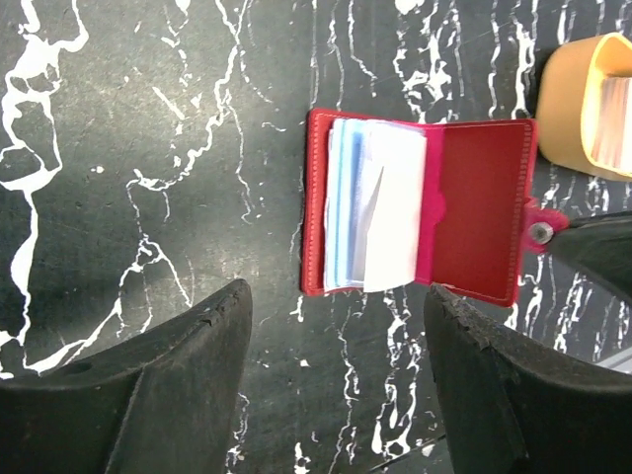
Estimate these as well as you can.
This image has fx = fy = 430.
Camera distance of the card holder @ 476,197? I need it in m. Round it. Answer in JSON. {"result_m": 0.23}
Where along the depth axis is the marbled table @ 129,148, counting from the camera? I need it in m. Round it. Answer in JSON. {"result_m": 0.19}
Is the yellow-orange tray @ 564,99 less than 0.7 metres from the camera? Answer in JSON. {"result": true}
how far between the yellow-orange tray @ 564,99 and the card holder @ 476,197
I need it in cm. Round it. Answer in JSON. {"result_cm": 15}
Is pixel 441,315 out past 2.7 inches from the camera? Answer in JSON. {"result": true}
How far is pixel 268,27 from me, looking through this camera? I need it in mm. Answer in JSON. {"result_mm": 212}
